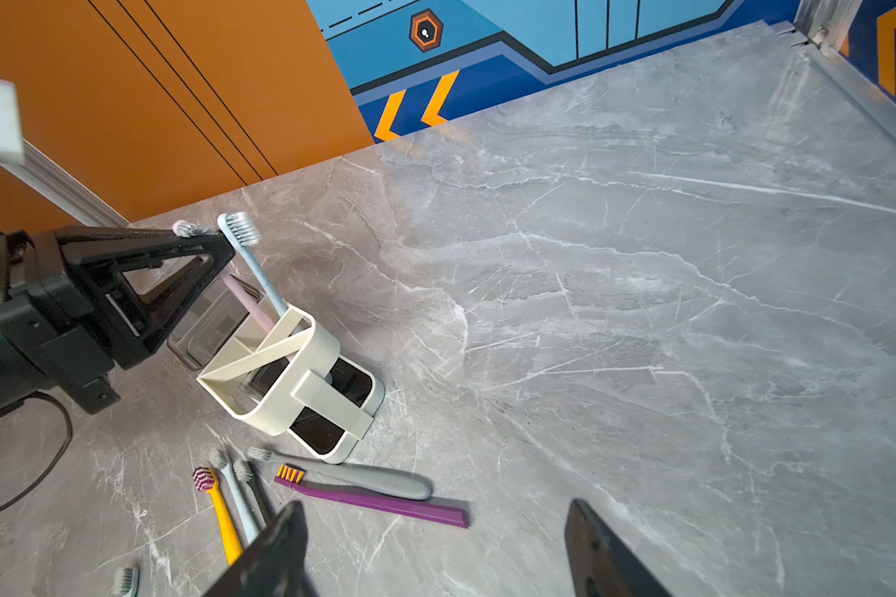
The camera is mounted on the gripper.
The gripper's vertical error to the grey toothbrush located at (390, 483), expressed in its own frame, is 16.0 cm down.
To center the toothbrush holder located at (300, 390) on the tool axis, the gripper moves 9.7 cm left and 7.3 cm down.
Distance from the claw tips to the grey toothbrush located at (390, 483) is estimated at 21.9 cm.
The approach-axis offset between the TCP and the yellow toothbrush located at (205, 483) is 17.5 cm.
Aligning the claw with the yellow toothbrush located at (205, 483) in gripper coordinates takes 21.7 cm left and 19.9 cm down.
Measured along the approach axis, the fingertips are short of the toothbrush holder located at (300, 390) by 14.3 cm.
